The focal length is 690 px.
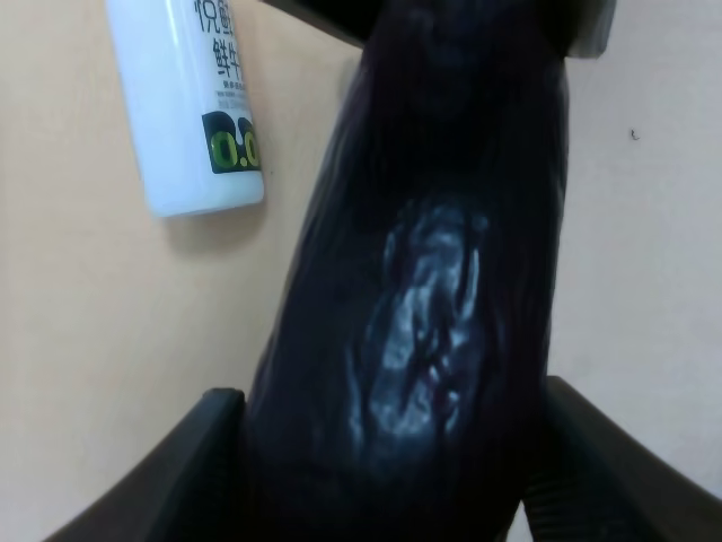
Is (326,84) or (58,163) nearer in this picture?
(326,84)

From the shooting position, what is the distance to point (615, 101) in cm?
30.0

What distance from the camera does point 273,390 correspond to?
93 millimetres

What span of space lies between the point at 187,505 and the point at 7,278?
38.7 cm

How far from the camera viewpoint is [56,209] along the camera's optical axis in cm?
39.7

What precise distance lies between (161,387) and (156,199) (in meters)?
0.129

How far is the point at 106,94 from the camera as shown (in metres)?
0.378

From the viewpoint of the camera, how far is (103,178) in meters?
0.385

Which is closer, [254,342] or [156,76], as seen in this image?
[156,76]

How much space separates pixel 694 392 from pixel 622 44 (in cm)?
15.4

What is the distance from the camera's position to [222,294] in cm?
37.1

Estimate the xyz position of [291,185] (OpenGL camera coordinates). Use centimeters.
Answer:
(-3.7, 4.4, -35.0)

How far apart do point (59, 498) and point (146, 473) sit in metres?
0.390

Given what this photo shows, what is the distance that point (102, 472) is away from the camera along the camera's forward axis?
1.347 feet

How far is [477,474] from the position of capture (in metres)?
0.084

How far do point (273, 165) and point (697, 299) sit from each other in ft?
0.683

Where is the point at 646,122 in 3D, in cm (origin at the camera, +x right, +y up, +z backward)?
(12.1, 6.4, -29.7)

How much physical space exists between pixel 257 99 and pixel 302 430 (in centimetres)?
28.8

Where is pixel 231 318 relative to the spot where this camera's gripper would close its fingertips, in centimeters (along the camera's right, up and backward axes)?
(-7.5, 0.3, -25.1)

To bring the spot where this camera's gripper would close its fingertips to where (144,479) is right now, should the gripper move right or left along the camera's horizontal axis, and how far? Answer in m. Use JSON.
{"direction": "left", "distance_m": 0.030}

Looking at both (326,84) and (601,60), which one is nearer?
(601,60)

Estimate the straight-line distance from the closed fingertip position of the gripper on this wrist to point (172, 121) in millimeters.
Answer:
216

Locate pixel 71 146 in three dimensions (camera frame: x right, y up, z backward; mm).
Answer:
(-164, 71, -389)

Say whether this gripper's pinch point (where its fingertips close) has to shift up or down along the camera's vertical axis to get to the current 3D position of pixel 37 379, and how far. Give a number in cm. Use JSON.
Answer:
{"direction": "down", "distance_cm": 3.7}

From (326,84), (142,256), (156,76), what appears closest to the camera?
(156,76)

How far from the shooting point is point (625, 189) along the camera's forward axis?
0.303 meters

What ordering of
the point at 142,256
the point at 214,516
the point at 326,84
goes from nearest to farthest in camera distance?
the point at 214,516 → the point at 326,84 → the point at 142,256
